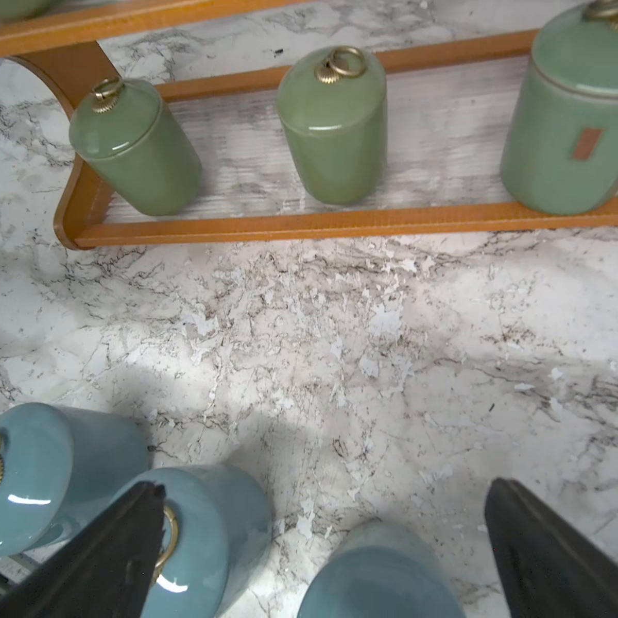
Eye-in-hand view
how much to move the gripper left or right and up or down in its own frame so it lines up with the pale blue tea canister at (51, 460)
The alignment correction needed for the pale blue tea canister at (51, 460) in the gripper's frame is 14.5 centimetres left and 6.6 centimetres down.
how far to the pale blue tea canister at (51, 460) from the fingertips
From the fingertips, the distance to the pale blue tea canister at (51, 460) comes to 17.4 centimetres.
